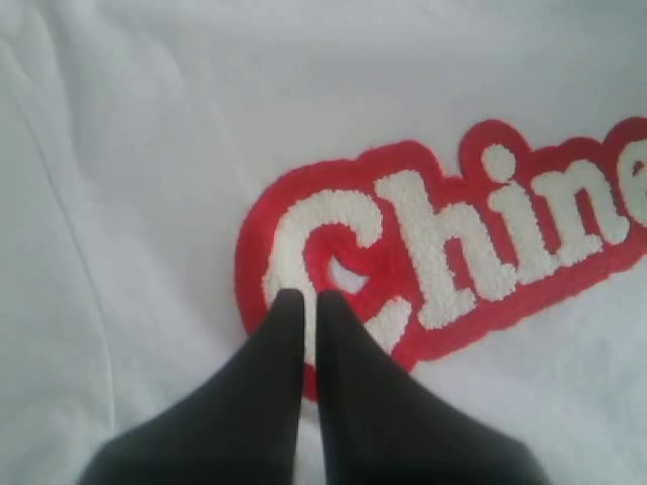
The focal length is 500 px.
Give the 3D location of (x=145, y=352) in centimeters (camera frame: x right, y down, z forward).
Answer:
(-5.5, 4.1, 15.5)

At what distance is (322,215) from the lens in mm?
185

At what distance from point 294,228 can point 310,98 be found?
5.3 centimetres

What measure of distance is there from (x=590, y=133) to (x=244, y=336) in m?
0.191

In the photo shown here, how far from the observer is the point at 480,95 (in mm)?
223

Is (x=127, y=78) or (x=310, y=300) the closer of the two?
(x=310, y=300)

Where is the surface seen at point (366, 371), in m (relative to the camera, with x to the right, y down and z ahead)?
(0.007, 0.023, 0.077)

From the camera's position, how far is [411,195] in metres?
0.201

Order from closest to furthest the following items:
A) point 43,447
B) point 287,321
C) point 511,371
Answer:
1. point 287,321
2. point 43,447
3. point 511,371

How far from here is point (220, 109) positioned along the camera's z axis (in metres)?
0.180

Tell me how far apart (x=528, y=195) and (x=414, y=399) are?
0.176 m

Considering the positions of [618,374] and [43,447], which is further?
[618,374]

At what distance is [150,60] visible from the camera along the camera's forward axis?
0.570 feet

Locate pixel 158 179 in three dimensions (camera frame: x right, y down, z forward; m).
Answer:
(-0.055, -0.014, 0.167)

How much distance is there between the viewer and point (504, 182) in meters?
0.219

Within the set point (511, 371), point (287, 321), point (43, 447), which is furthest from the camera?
point (511, 371)

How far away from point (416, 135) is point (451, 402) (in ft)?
0.349

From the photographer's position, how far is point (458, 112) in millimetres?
217

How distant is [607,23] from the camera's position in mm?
259

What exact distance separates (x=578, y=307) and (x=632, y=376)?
0.041m

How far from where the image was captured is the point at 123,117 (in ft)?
0.548

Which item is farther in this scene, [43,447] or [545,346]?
[545,346]

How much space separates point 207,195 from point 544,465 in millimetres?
168
